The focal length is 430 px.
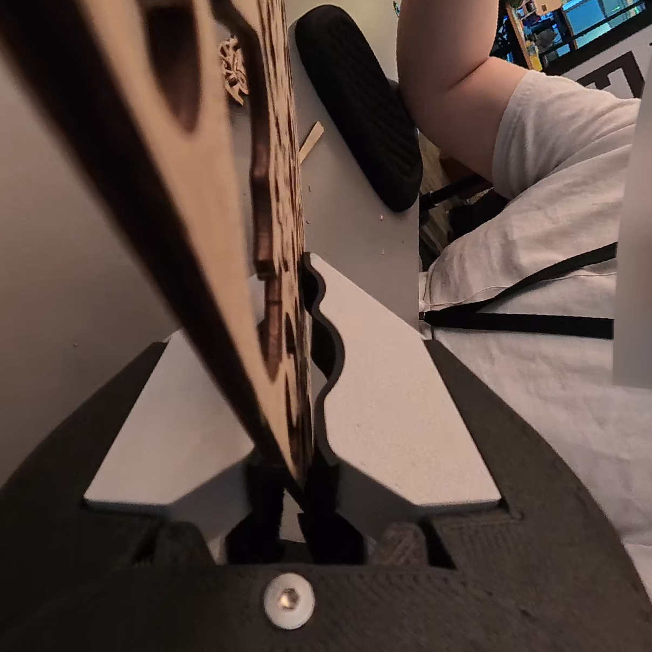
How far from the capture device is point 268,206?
6.7 centimetres

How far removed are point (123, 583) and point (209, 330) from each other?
33mm

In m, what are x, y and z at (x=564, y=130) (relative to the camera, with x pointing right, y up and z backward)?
(0.221, 0.184, -0.406)

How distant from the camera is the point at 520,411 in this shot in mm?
351

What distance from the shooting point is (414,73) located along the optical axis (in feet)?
1.414

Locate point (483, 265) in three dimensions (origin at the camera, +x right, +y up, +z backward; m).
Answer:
(0.150, 0.060, -0.423)

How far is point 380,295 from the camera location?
33.6 centimetres

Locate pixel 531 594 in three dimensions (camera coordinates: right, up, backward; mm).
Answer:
(25, -33, -58)

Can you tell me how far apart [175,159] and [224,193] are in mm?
12

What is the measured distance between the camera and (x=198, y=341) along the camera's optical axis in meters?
0.046

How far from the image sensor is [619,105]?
39.9 cm

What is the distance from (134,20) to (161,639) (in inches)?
2.42

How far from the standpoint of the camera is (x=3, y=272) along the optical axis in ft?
0.418

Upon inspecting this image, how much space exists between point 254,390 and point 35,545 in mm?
37

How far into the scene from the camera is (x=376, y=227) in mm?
361

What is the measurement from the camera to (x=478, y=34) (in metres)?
0.396
